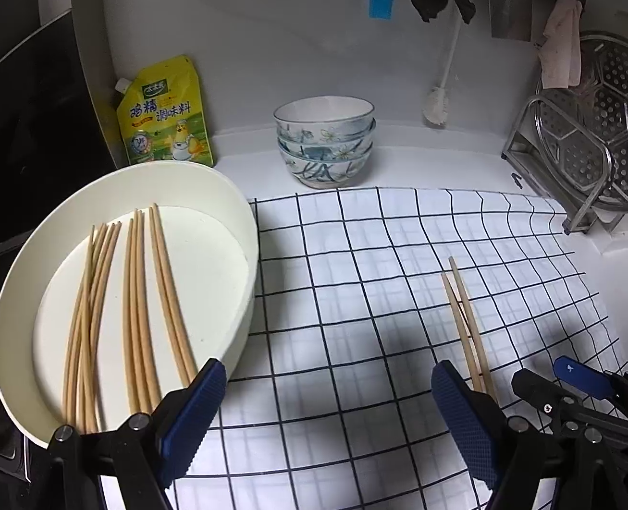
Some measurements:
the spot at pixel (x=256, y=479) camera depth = 16.7 centimetres
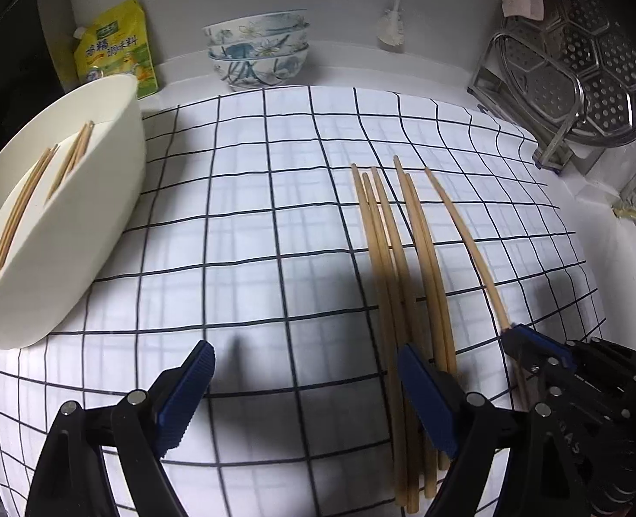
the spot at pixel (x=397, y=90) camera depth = 31.9 centimetres
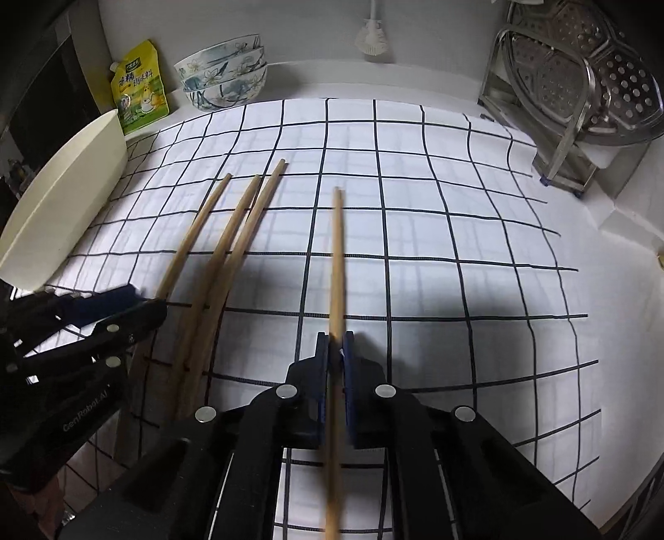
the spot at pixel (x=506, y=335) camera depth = 12.5 centimetres
